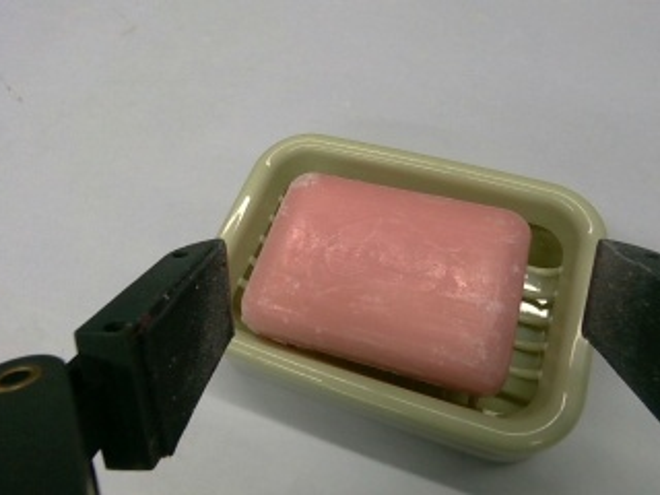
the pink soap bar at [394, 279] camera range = 12cm.
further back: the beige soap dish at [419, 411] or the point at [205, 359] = The beige soap dish at [419, 411].
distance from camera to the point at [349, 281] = 12cm.
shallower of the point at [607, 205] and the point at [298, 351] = The point at [298, 351].
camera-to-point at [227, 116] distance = 22cm.
